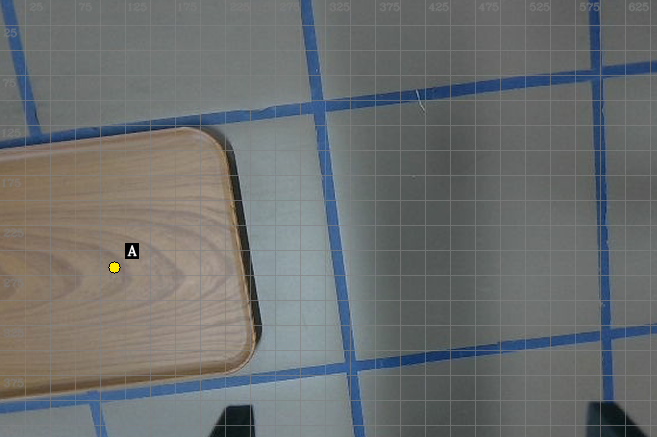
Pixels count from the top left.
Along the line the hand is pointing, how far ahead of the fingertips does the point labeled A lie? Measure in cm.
Around 32.3 cm forward.
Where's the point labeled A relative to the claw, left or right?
Should be left.
